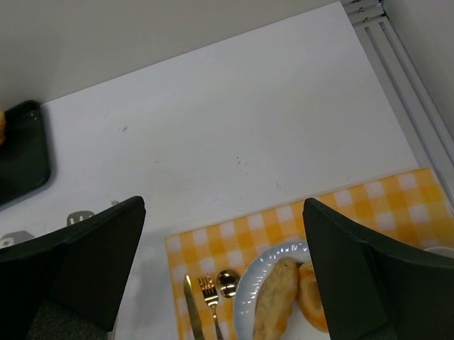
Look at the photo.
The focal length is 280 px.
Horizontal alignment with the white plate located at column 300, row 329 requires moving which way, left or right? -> right
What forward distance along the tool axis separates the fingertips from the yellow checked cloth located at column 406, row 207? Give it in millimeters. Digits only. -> 149
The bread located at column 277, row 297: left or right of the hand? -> right
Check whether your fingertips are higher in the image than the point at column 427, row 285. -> Yep.
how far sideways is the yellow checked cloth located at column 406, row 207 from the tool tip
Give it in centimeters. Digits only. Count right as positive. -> 27.2
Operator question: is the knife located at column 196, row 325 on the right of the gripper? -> Nope.
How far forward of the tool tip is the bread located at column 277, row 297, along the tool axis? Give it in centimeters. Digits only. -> 2.9
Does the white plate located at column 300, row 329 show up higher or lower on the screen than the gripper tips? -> Lower.
